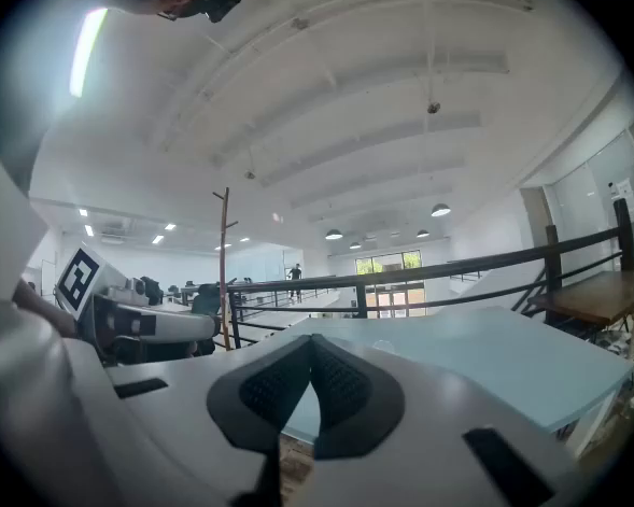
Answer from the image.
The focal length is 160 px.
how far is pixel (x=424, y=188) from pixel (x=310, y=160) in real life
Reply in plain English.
The straight-line distance between pixel (x=310, y=160) and pixel (x=424, y=188) is 3.66 meters.
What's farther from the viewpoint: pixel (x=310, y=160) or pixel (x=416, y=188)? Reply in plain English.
Ranking pixel (x=310, y=160) and pixel (x=416, y=188) by depth, the farther comes out as pixel (x=416, y=188).
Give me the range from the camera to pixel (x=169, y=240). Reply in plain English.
From where the picture was taken, pixel (x=169, y=240) is about 4.24 meters away.
